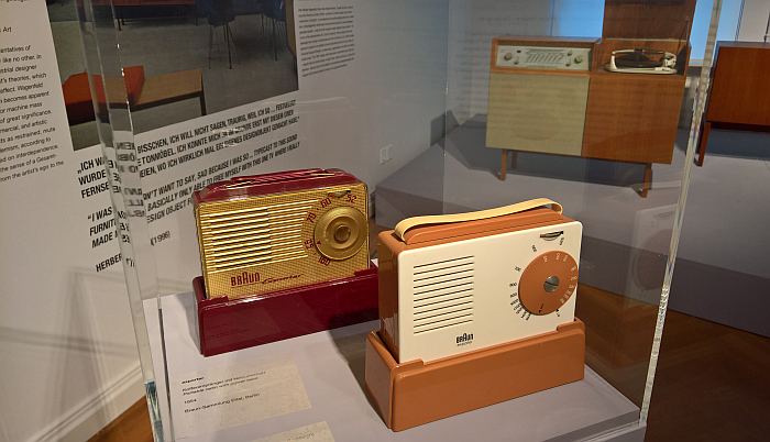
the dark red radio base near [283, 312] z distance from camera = 78.0 centimetres
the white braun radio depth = 65.7 centimetres
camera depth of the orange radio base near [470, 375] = 67.0 centimetres
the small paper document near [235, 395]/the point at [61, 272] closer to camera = the small paper document near [235, 395]
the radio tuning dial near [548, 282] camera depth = 68.5 centimetres
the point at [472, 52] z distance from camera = 73.4 centimetres
